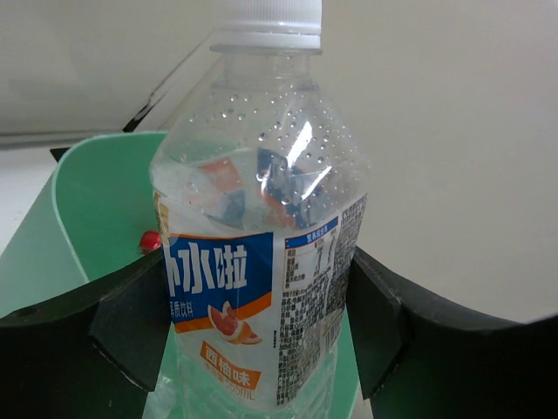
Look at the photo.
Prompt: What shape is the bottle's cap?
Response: Round, like a short cylinder.

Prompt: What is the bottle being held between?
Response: Two dark gripper fingers.

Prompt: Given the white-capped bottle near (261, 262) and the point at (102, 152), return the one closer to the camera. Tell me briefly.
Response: The white-capped bottle near (261, 262) is the nearer one.

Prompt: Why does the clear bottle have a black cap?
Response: Its cap is actually white.

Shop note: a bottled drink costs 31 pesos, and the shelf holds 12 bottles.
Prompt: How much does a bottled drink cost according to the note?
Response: 31 pesos.

